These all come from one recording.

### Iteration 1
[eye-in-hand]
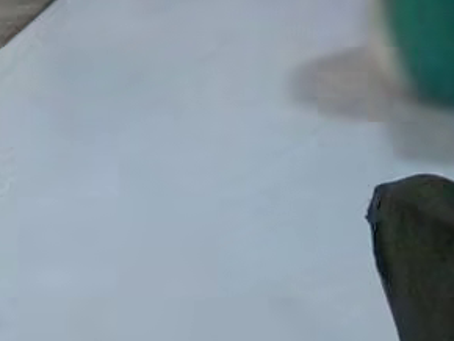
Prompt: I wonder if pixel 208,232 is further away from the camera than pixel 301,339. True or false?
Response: True.

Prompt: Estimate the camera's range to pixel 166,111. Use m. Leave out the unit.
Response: 0.31

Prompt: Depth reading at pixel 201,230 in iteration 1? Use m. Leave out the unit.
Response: 0.22


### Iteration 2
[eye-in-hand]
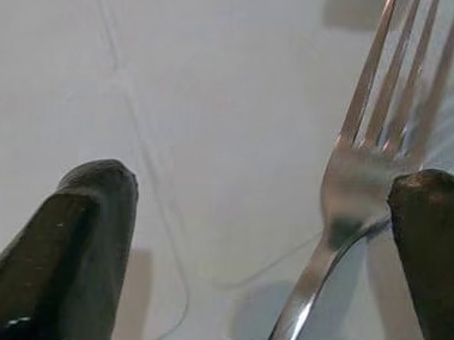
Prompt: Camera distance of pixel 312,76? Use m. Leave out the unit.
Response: 0.17

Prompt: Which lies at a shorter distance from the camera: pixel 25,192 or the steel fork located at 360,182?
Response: steel fork located at 360,182


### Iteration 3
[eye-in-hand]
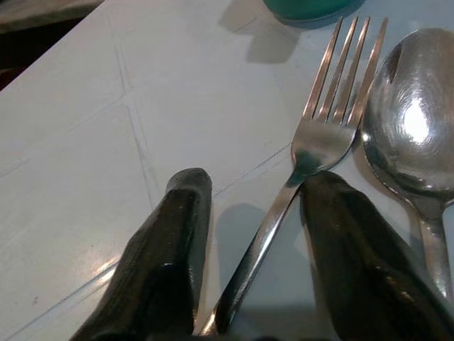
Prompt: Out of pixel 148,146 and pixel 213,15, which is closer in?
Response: pixel 148,146

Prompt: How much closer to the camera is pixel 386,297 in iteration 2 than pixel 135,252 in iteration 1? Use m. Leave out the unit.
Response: 0.10

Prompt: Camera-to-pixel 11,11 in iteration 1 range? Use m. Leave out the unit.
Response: 0.51


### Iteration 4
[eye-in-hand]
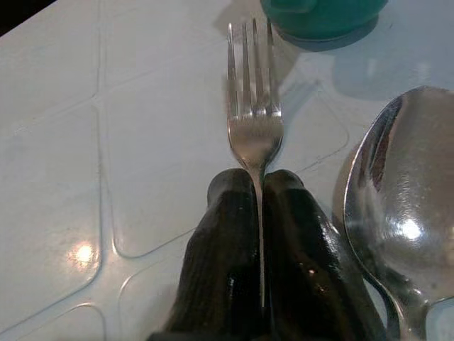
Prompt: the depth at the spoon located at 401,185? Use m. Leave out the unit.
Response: 0.09


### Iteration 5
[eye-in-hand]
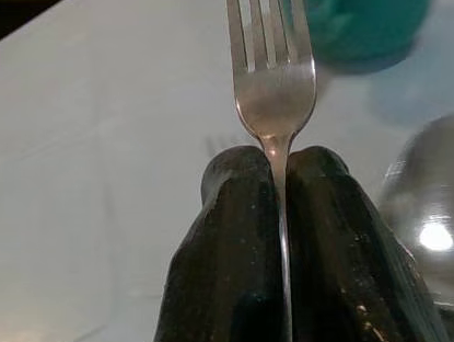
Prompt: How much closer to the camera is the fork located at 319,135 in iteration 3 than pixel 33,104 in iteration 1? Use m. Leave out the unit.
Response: 0.22

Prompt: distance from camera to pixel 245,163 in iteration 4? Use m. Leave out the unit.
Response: 0.12

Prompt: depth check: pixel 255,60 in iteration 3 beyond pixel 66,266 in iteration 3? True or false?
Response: True.

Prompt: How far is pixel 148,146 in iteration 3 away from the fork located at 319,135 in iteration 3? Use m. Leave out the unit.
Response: 0.09

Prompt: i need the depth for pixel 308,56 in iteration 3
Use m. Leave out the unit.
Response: 0.16

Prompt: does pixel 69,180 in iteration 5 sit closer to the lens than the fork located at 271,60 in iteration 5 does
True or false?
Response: False.

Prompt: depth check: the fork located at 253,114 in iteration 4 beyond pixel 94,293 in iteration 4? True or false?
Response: True.

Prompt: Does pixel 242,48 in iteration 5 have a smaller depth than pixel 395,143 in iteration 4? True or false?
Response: False.

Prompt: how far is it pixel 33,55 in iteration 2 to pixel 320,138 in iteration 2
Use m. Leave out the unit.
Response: 0.15

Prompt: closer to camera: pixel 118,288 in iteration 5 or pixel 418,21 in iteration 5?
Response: pixel 118,288 in iteration 5

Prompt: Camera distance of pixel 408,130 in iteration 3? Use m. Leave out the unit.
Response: 0.10

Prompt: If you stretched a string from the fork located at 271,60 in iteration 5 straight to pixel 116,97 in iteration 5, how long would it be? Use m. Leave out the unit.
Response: 0.14

